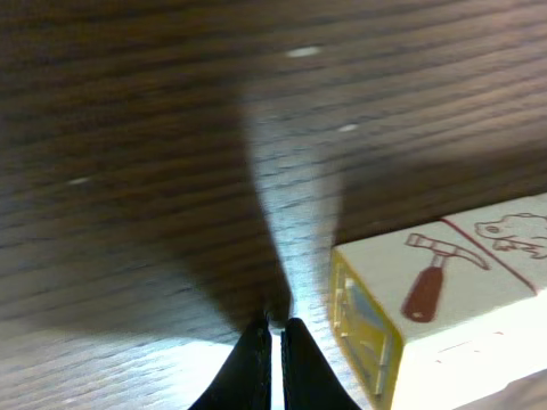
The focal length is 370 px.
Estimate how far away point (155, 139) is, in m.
0.064
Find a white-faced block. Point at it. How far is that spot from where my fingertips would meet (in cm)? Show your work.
Where the fingertips would meet: pixel (273, 336), depth ≈ 9.5 cm
White-faced block: pixel (431, 303), depth ≈ 7.1 cm
Forward = object depth − fingertip depth = 7.1 − 9.5 = -2.4 cm
Right of the fingertips ≈ 3.1 cm
Down from the fingertips ≈ -1.5 cm
Total distance = √(forward² + right² + down²) = √((-2.4)² + 3.1² + (-1.5)²) = 4.2 cm
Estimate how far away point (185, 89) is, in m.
0.061
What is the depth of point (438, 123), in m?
0.081
